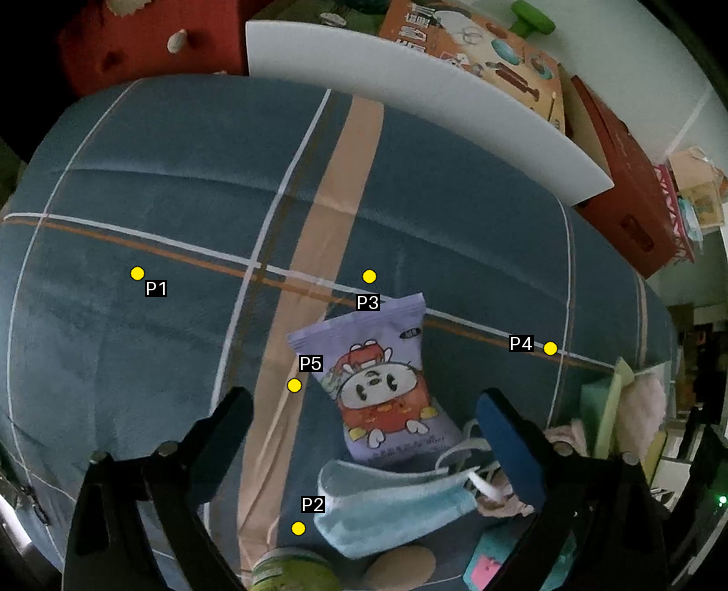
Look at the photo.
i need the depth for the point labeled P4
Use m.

about 0.18 meters

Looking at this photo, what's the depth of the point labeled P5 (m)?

about 0.14 meters

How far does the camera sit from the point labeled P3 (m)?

about 0.15 meters

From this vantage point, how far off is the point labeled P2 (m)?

about 0.13 meters

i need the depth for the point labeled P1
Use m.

about 0.12 meters

